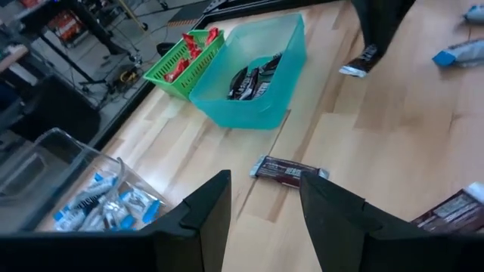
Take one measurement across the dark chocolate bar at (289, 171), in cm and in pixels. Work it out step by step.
Physical span ≈ 2.8 cm
Edge pixels: (286, 184), (292, 161)
Apparent span = √((292 − 286)² + (184 − 161)²) = 24 px
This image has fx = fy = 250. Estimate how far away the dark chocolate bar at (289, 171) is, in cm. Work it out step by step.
Distance = focal length × physical span / apparent span = 250 × 2.8 / 24 = 29.2 cm
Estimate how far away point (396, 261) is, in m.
0.049
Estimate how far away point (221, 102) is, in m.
0.314
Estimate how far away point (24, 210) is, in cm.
41.8
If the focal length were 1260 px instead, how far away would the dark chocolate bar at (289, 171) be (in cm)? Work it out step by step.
Distance = focal length × physical span / apparent span = 1260 × 2.8 / 24 = 147.0 cm
